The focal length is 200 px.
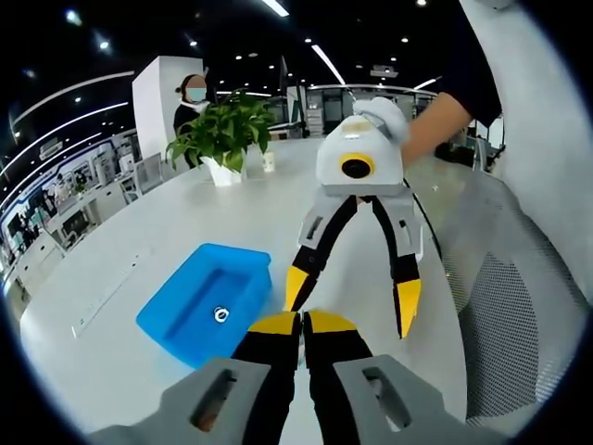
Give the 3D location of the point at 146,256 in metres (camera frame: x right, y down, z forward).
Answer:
(-0.346, 0.074, 0.338)

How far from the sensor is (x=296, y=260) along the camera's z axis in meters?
0.181

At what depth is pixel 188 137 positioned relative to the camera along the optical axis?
0.511 meters

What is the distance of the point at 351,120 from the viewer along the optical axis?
14.3 cm

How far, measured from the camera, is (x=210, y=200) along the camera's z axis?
57.1 cm

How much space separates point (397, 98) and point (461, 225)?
20.410ft

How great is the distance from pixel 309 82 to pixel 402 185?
6.191m

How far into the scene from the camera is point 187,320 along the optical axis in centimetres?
21.0

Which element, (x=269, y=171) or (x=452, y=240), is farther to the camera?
(x=269, y=171)

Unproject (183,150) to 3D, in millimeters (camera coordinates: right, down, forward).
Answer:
(-372, -234, 516)

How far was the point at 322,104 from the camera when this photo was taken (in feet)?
17.074

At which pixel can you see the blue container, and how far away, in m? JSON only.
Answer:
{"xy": [208, 300], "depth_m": 0.242}

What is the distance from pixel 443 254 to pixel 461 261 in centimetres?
4.5

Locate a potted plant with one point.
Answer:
[227, 139]

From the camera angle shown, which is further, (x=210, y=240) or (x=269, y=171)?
(x=269, y=171)

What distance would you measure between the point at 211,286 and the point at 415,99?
657.7 cm

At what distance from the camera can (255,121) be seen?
0.554m

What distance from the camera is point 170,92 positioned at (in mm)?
2031

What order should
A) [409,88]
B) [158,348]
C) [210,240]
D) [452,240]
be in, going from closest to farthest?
[158,348]
[452,240]
[210,240]
[409,88]
